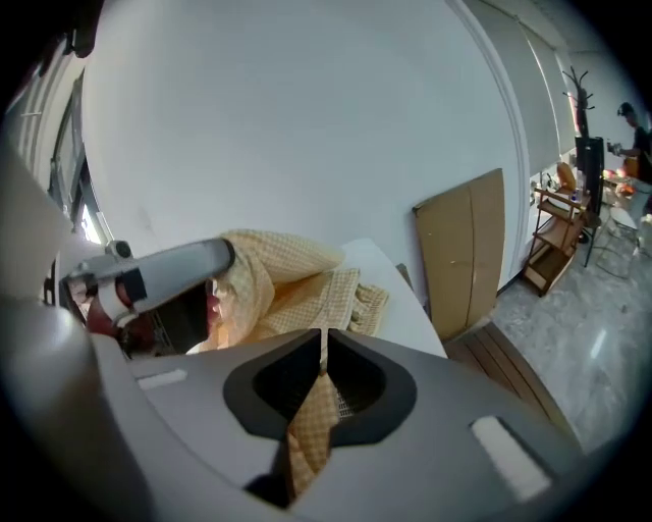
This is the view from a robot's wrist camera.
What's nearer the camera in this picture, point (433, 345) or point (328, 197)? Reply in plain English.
Closer: point (433, 345)
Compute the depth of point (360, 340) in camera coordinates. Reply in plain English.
Maybe 8.9 cm.
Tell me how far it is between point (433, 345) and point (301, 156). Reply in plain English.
About 55.0 cm, straight-line.
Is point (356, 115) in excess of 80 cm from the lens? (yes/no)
no
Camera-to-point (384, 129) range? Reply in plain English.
About 41.4 cm.
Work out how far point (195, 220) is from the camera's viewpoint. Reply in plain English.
It's 49.6 cm away.
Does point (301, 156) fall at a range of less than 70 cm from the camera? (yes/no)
yes
